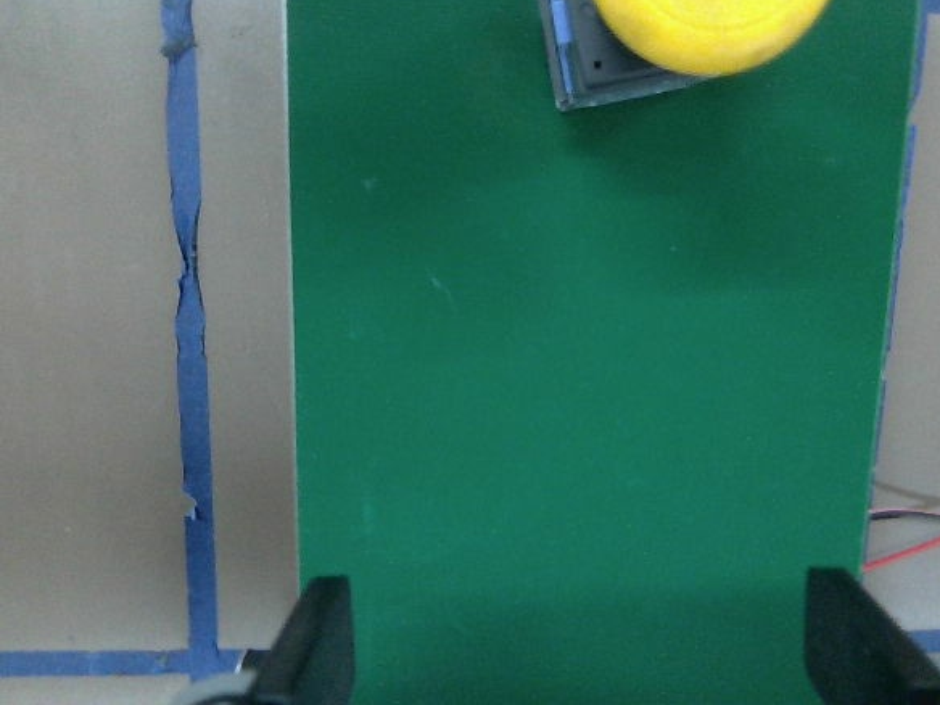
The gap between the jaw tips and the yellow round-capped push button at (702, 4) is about 116 millimeters.
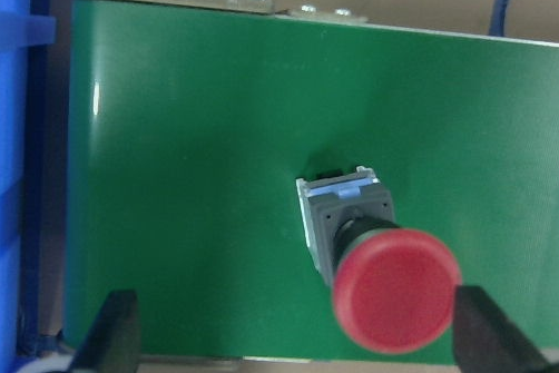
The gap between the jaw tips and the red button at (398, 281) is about 36 millimeters.
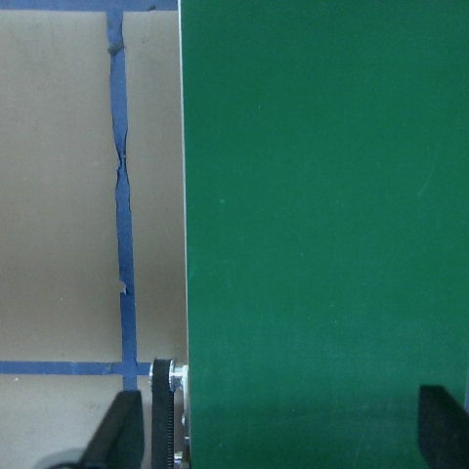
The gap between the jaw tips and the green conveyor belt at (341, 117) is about 130 millimeters.
